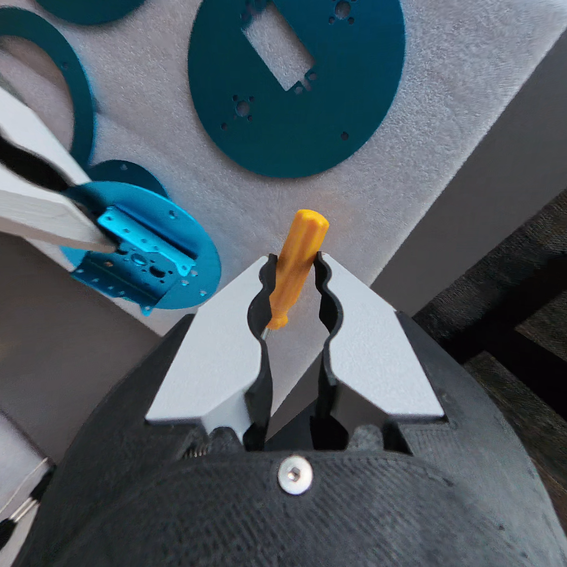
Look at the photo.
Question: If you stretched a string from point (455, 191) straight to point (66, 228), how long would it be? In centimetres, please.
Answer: The distance is about 18.6cm.

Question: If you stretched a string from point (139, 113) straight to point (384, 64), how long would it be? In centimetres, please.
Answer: The distance is about 14.7cm.

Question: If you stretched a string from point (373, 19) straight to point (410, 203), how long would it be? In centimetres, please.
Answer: The distance is about 9.5cm.

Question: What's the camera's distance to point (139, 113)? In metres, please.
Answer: Close to 0.180m.

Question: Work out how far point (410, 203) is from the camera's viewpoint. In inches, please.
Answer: The camera is 6.0in from point (410, 203).

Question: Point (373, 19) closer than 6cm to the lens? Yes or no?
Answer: no

